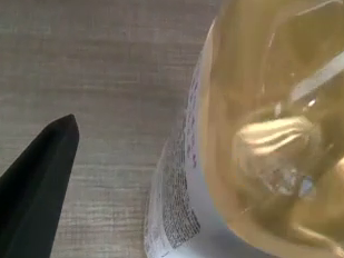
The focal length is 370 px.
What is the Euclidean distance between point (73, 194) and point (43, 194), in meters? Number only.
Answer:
0.084
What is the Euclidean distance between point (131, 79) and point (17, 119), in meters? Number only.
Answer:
0.062
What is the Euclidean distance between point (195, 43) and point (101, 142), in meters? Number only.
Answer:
0.085
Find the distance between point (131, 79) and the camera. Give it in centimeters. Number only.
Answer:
20.4
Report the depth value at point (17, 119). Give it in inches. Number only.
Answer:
7.2
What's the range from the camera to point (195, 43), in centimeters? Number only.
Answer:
22.3
